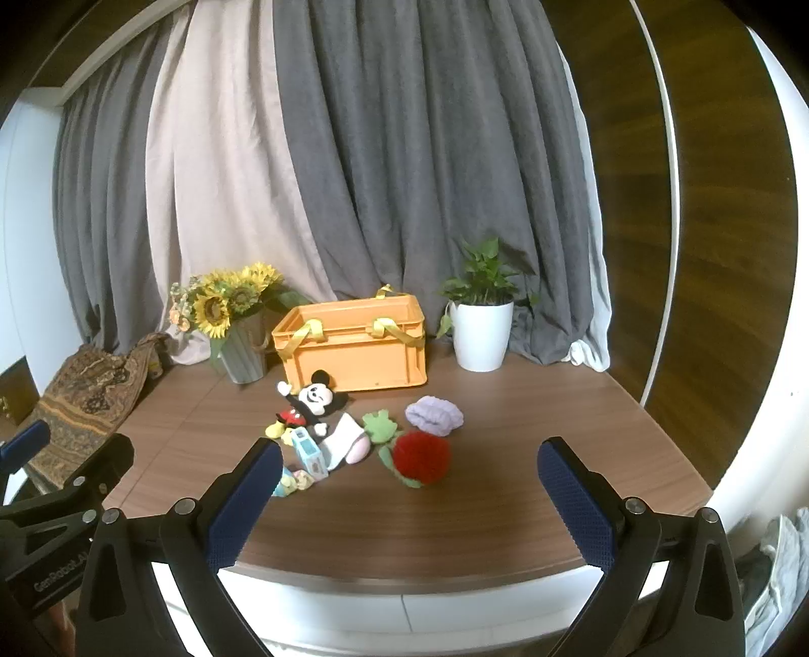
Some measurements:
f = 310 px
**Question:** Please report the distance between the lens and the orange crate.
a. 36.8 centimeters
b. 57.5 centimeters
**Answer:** b

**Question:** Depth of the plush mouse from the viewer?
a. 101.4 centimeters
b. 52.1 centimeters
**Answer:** b

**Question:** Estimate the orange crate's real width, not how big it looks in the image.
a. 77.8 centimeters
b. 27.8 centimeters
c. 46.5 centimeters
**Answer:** b

